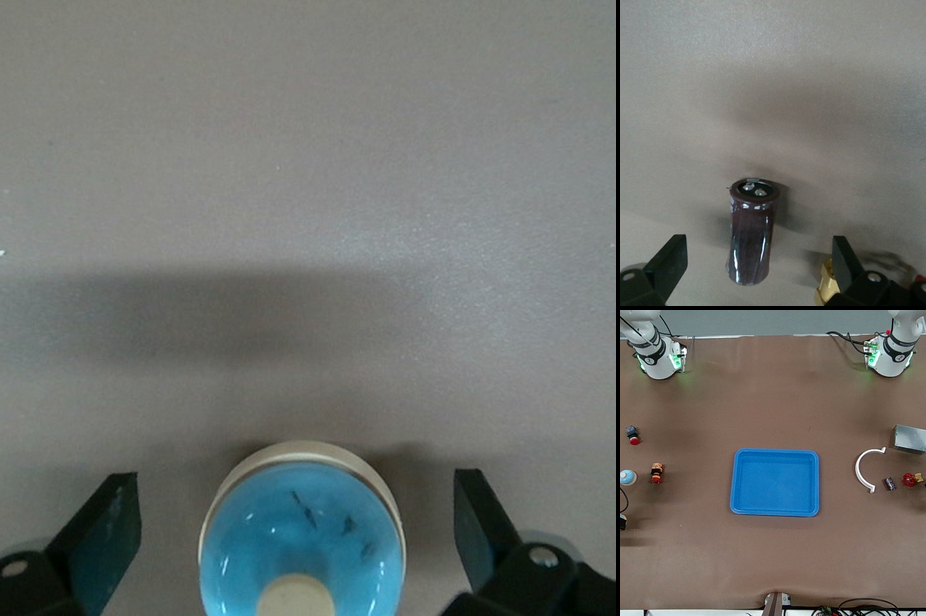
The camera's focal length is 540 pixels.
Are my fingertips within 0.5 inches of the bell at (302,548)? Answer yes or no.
No
